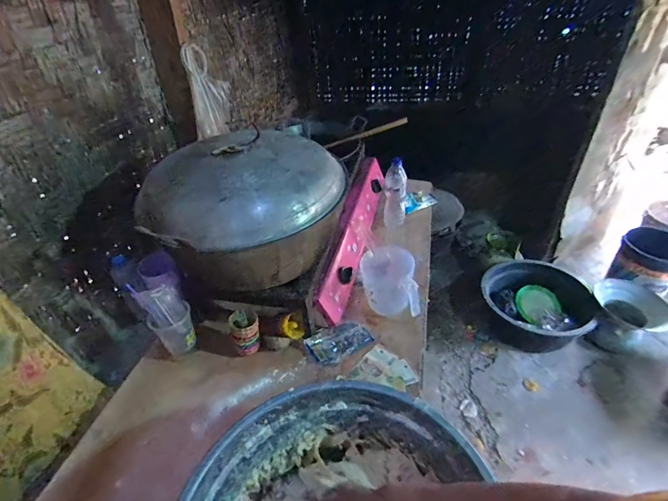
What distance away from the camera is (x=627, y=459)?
155.2 cm

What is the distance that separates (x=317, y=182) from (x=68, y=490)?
0.696 meters

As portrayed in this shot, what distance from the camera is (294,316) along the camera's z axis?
874 millimetres

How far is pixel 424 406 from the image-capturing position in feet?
1.849

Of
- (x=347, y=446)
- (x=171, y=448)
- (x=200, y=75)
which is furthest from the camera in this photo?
(x=200, y=75)

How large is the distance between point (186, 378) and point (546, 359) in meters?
1.717

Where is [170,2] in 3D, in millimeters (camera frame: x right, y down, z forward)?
(-436, -664, 992)

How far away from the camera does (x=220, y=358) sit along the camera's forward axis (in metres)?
0.851

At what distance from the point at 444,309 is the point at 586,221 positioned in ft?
3.629

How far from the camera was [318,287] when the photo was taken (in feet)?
2.842

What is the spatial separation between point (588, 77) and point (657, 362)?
1.461m

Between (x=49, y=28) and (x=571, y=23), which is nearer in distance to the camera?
(x=49, y=28)

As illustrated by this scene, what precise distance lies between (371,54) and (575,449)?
2309 millimetres

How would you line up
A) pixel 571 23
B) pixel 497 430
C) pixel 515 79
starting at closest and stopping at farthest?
pixel 497 430
pixel 571 23
pixel 515 79

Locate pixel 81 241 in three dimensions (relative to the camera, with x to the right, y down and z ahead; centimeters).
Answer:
(-62.3, -2.3, 91.4)

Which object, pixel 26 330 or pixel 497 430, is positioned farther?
pixel 497 430

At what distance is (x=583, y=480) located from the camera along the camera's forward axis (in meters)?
1.463

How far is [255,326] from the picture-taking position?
0.838m

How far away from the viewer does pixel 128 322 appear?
106.2cm

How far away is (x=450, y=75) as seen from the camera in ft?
7.991

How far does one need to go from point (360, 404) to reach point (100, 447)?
504mm

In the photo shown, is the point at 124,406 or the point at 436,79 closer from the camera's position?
the point at 124,406

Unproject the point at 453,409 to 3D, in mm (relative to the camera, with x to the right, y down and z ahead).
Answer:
(555, 739, 1721)
